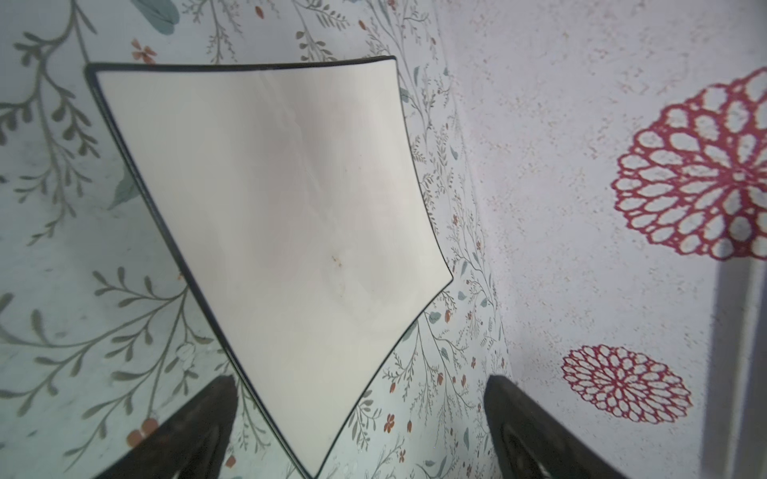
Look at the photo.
sideways + vertical offset from gripper axis to the white plate near (270, 198)
Use a full sentence.
Pointing the fingers straight at the white plate near (270, 198) calls for a shift of 5.3 cm left and 3.5 cm up.

Robot, how far forward along the gripper's axis is the white plate near (270, 198) from your fingertips? Use a full sentence.
Moving straight along its axis, the tool tip reaches the level of the white plate near (270, 198) after 9.4 cm.

